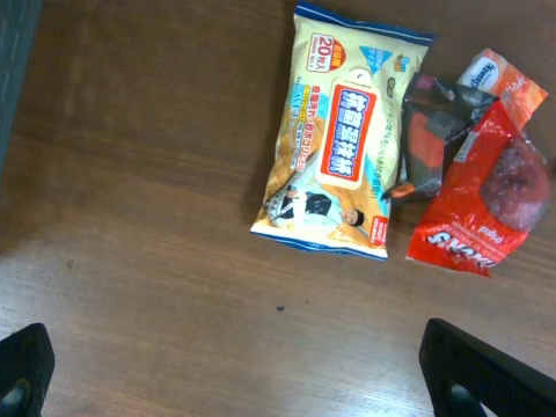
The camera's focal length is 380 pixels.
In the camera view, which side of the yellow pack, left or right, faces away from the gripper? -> Right
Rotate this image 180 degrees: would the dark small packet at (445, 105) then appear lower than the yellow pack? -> Yes
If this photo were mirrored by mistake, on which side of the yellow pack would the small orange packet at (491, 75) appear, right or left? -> Left
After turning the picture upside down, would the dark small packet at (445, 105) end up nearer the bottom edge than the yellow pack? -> Yes
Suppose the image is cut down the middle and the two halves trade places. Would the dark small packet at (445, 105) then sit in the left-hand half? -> Yes
